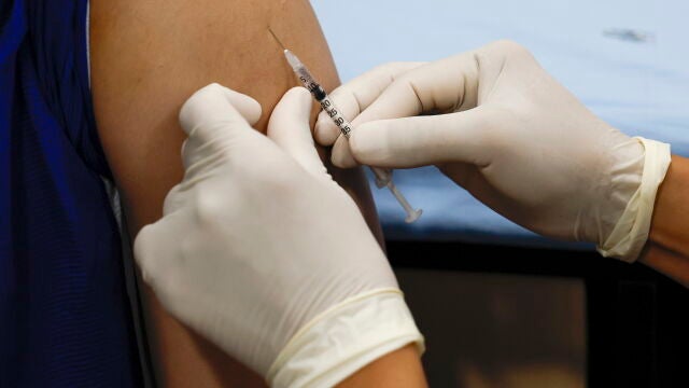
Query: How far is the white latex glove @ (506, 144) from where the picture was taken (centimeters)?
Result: 60.1
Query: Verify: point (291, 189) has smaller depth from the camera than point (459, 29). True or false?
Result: True.
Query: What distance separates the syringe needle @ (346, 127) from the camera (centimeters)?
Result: 59.1
